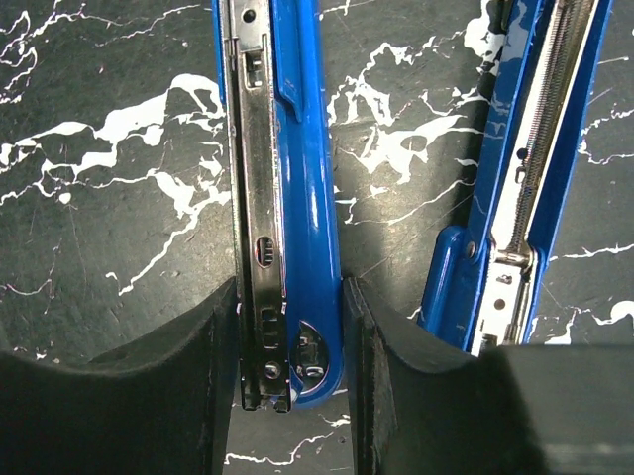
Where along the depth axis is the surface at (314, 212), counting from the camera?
~0.129m.

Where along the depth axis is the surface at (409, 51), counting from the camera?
~0.143m.

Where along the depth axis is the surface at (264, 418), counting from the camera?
~0.160m.

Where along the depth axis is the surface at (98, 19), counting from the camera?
~0.145m.

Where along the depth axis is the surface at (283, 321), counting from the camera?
~0.123m.

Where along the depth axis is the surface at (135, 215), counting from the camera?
~0.152m.

